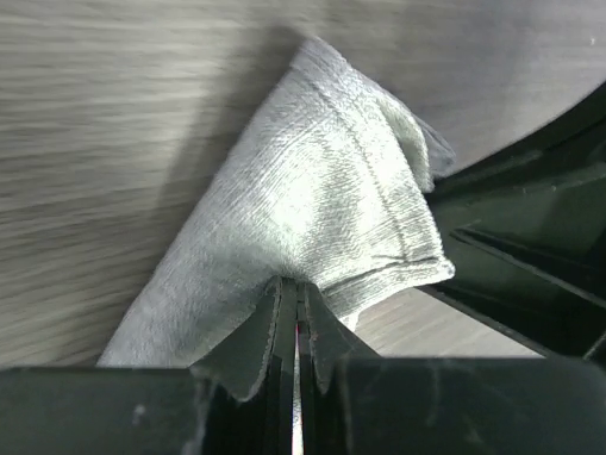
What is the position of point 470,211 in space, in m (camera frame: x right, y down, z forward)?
(0.048, -0.005, 0.134)

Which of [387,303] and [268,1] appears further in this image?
[387,303]

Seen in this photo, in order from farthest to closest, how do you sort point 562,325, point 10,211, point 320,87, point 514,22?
point 514,22 > point 562,325 > point 320,87 > point 10,211

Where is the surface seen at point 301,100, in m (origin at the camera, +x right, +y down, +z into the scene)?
(0.000, -0.033, 0.122)

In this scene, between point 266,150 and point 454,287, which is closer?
point 266,150

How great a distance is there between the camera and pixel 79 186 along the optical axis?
108 millimetres

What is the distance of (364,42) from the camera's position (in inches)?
5.62

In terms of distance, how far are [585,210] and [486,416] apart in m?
0.113

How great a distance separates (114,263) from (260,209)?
0.040 meters

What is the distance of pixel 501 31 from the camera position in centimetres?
18.3

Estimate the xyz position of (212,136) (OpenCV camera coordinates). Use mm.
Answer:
(-24, -24, 124)

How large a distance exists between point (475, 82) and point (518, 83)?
1.34 inches

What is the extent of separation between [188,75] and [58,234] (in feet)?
0.160

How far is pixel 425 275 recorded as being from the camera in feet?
0.451

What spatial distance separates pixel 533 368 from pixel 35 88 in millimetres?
102

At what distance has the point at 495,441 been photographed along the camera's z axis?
0.100 feet

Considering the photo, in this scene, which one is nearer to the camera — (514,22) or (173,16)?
(173,16)

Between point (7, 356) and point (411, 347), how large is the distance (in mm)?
186

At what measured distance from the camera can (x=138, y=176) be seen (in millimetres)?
116

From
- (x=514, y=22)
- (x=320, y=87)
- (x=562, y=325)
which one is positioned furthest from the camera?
(x=514, y=22)

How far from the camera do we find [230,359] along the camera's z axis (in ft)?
0.266

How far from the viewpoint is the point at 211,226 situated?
0.125 m

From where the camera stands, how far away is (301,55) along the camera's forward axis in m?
0.126
